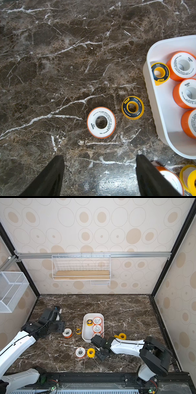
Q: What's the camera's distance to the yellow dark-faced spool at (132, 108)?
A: Approximately 29.7 cm
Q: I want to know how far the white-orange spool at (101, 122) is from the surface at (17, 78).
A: Approximately 27.7 cm
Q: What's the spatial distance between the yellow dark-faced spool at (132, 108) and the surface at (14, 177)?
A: Approximately 34.6 cm
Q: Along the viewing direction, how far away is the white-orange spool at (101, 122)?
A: Approximately 29.3 cm
